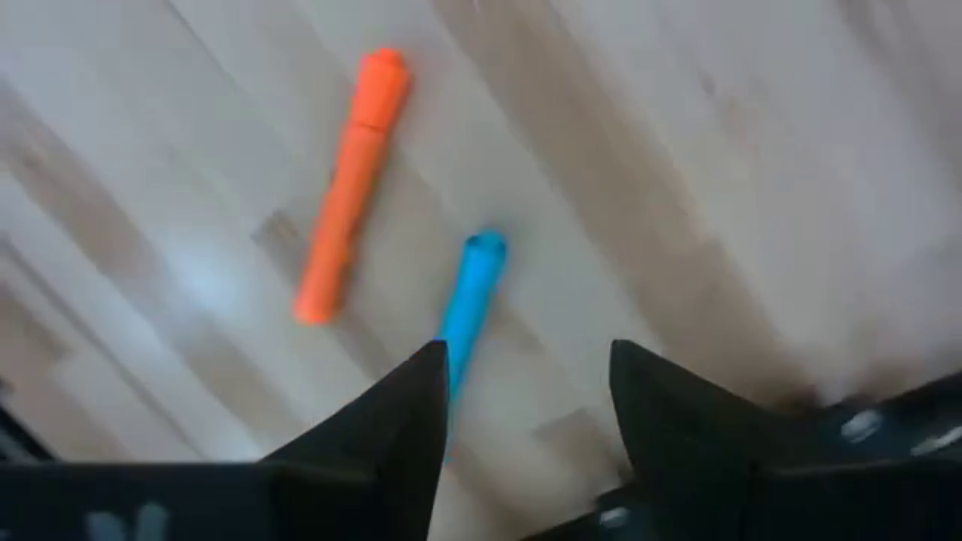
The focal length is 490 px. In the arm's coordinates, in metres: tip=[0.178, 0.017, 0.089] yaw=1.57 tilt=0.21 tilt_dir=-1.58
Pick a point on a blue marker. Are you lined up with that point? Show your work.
Blue marker: pixel (486, 247)
Going straight down, the gripper lands at: (560, 232)
Error right in the image: about -0.029 m
Error up in the image: about -0.004 m
Image right, in the arm's axes = (cos(yaw), sin(yaw)) = (cos(1.57), sin(1.57)) = (0.001, 1.000)
Image up, in the arm's axes = (-sin(yaw), cos(yaw)) = (-1.000, 0.001)
Move = error right * image right + error up * image up = -0.029 * (0.001, 1.000) + (-0.004) * (-1.000, 0.001) = (0.004, -0.029) m
Target = tip + move = (0.178, 0.017) + (0.004, -0.029) = (0.182, -0.012) m
Length of the move = sqrt(0.004^2 + (-0.029)^2) = 0.029 m
Lined up (within 0.02 m)? 0.029 >= 0.02, so no
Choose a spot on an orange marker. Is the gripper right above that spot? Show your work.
Orange marker: pixel (379, 92)
Going straight down, the gripper lands at: (560, 232)
Error right in the image: about -0.071 m
Error up in the image: about 0.055 m
Image right, in the arm's axes = (cos(yaw), sin(yaw)) = (cos(1.57), sin(1.57)) = (0.001, 1.000)
Image up, in the arm's axes = (-sin(yaw), cos(yaw)) = (-1.000, 0.001)
Move = error right * image right + error up * image up = -0.071 * (0.001, 1.000) + 0.055 * (-1.000, 0.001) = (-0.055, -0.071) m
Target = tip + move = (0.178, 0.017) + (-0.055, -0.071) = (0.123, -0.054) m
Length of the move = sqrt((-0.055)^2 + (-0.071)^2) = 0.090 m
Lined up (within 0.02 m)? 0.090 >= 0.02, so no
